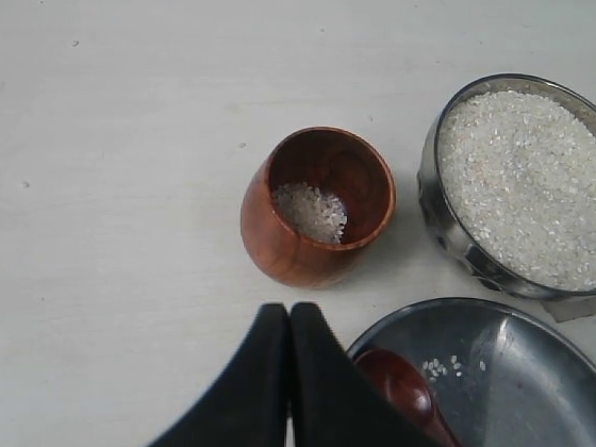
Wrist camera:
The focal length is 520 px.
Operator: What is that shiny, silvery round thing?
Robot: It is a metal bowl filled with what looks like white rice.
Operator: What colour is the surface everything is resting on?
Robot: The surface is a whitish, pale grey colour.
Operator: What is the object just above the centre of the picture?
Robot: It is a reddish-brown cup with a few pale grains inside.
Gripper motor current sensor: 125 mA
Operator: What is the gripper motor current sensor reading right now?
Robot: The gripper motor current sensor reads 125 mA.
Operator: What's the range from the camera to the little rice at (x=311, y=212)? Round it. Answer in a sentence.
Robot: I'd say 30 cm.
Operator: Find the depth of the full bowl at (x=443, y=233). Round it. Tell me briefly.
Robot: 29 cm.
